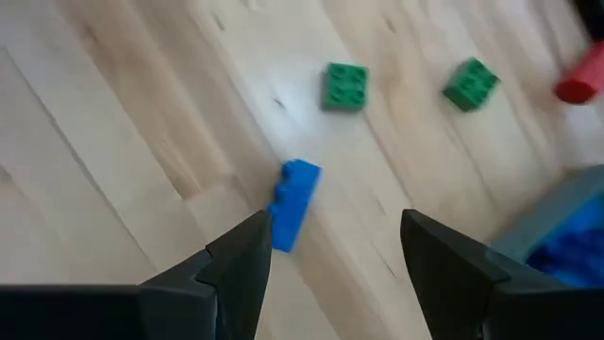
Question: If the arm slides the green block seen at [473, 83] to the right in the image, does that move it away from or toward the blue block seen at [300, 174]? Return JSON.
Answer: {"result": "away from"}

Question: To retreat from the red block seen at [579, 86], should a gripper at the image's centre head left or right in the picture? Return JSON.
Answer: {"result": "left"}

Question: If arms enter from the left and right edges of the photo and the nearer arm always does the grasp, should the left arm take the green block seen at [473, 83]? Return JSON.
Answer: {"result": "no"}

